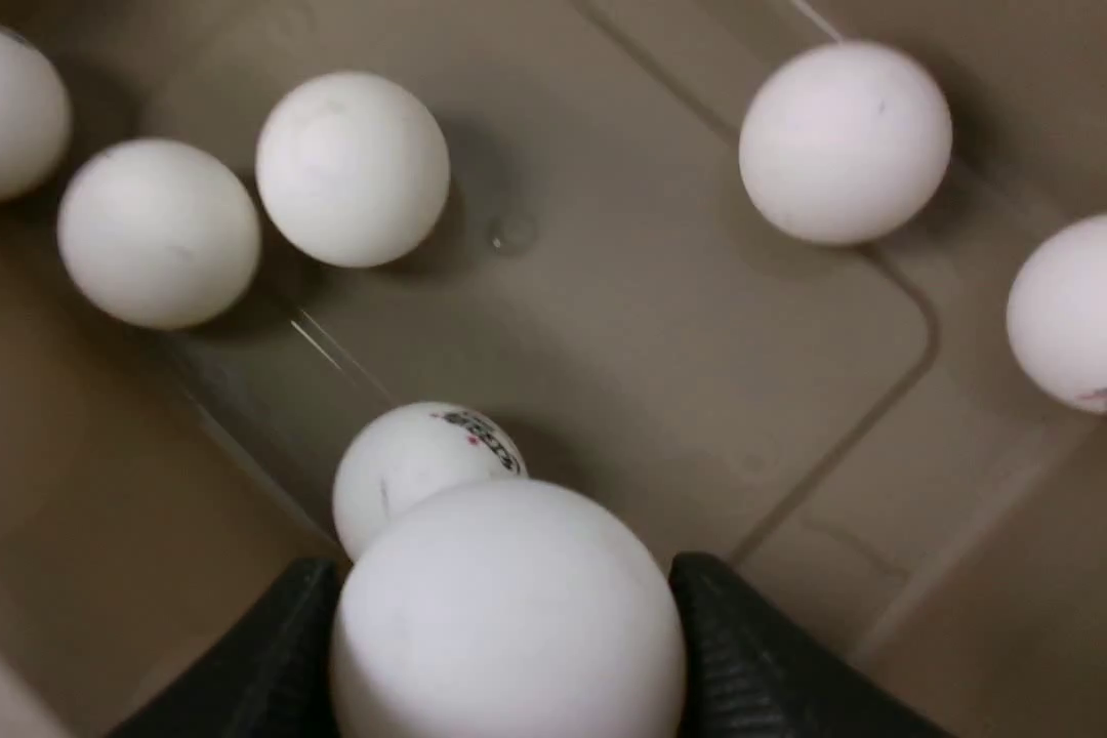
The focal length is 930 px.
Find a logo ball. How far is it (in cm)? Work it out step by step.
Position in the image: (415, 462)
Edge pixels: (332, 505), (497, 425)
Span in the image = √((497 - 332)² + (505 - 425)²) = 183 px
True span ≈ 3.8 cm
Distance = focal length · true span / span in the image = 930 · 3.8 / 183 = 19.3 cm
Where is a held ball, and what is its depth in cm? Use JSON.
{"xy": [507, 615], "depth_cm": 9.4}
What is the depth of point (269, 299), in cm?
22.9
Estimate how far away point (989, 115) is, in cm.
20.3
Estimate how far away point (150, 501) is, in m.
0.177
